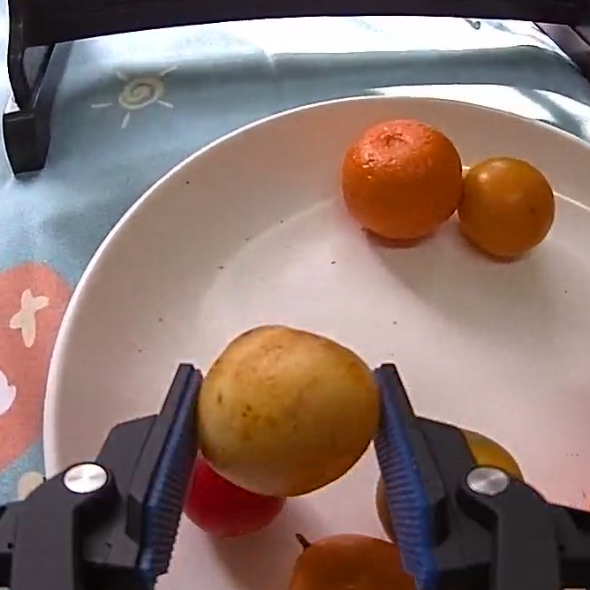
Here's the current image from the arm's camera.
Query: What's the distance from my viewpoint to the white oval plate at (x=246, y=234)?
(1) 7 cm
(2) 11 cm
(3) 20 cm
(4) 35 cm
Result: 3
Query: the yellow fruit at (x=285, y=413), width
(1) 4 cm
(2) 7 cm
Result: 1
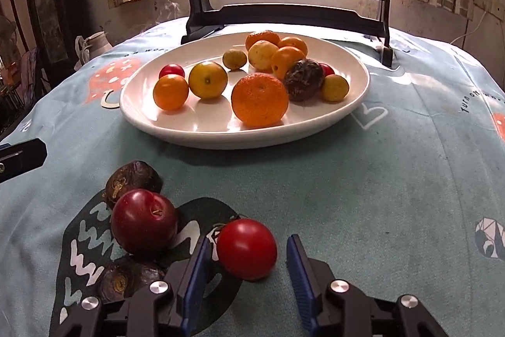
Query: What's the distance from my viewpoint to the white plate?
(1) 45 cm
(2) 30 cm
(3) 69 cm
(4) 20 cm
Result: 4
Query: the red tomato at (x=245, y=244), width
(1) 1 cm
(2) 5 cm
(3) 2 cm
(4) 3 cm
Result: 4
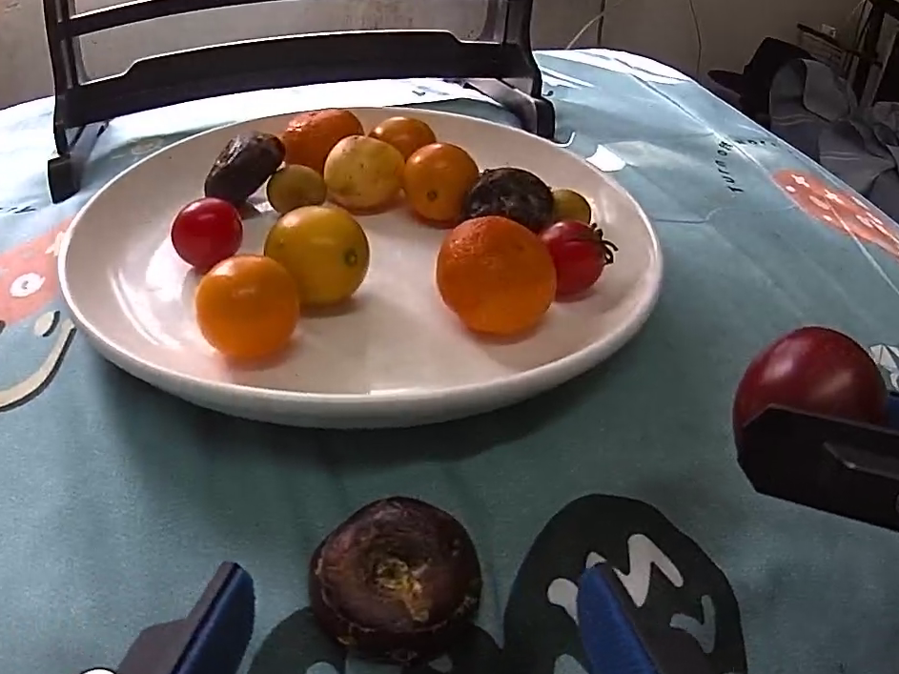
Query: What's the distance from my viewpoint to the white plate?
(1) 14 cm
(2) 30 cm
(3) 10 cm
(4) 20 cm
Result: 4
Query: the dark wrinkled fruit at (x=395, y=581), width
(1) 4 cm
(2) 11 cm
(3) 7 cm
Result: 1
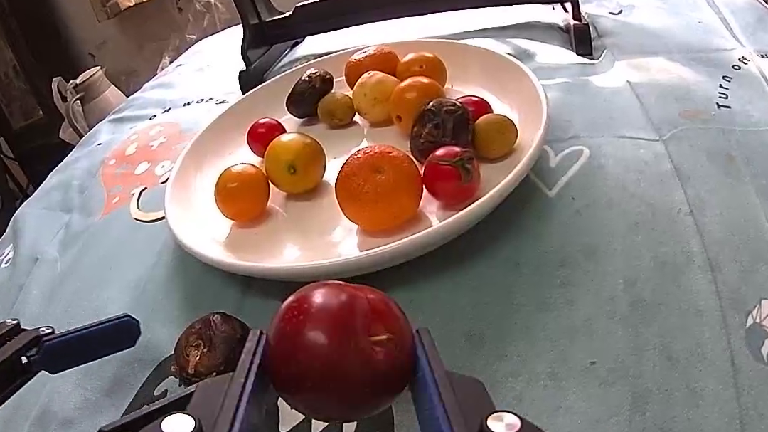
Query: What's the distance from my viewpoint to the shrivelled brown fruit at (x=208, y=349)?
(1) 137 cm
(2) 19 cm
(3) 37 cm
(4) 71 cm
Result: 2
